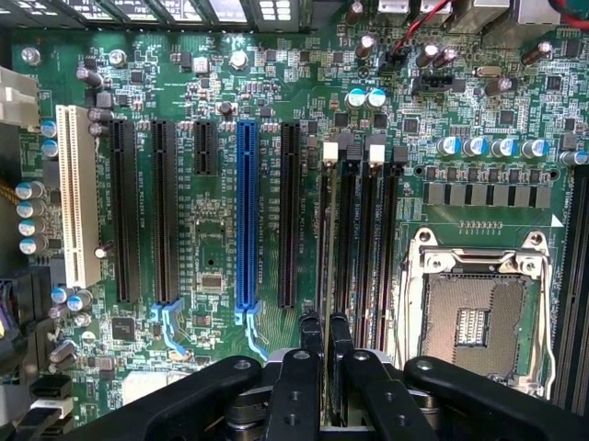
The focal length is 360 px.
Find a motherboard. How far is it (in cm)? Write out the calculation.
Location: (240, 183)
Endpoints: (22, 226), (572, 195)
Size in pixels = sqrt((572 - 22)**2 + (226 - 195)**2) = 551 px
Actual size ~ 27.3 cm
Depth = focal length * actual size / size in pixels = 360 * 27.3 / 551 = 17.8 cm
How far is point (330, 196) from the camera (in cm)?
17.8
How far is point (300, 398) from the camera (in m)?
0.08
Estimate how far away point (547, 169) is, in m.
0.18
